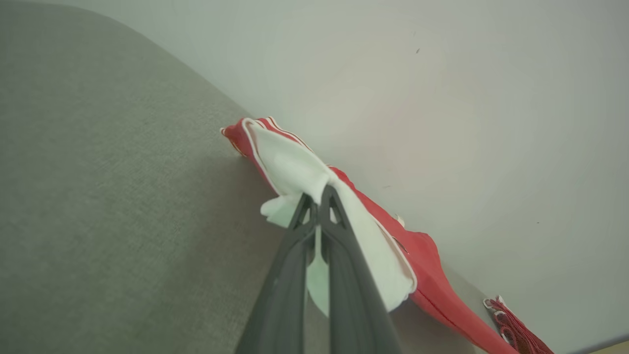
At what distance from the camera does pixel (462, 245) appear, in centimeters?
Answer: 69.0
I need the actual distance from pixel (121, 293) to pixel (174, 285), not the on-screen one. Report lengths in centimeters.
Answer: 2.8
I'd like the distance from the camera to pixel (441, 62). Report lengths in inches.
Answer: 18.0
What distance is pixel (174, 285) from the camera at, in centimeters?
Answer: 14.9
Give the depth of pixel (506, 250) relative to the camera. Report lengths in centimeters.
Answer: 69.0
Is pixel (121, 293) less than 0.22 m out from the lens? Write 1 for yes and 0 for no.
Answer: 1
